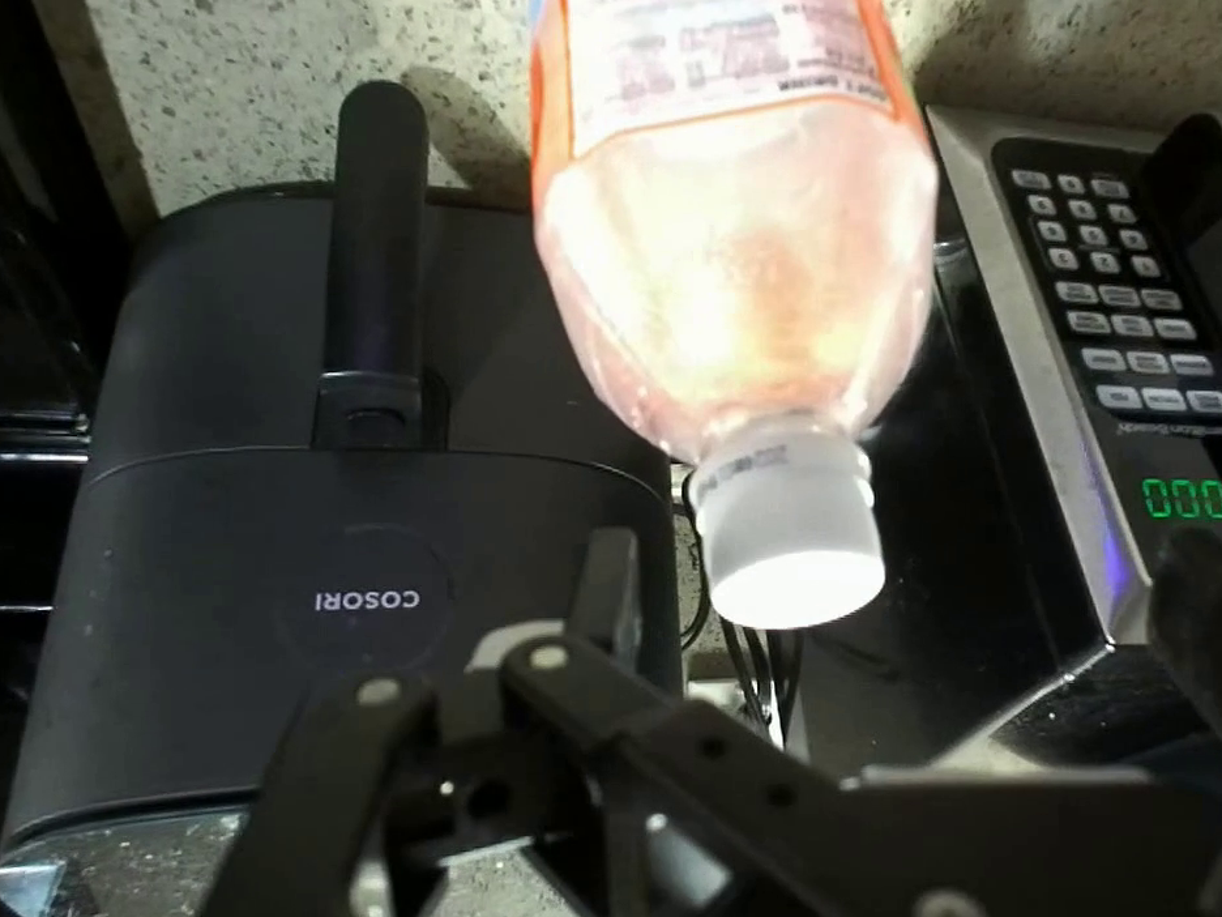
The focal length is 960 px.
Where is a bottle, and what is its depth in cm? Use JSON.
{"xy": [734, 274], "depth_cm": 17.2}
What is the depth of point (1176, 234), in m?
0.411
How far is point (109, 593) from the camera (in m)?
0.348
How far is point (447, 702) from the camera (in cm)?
11.5
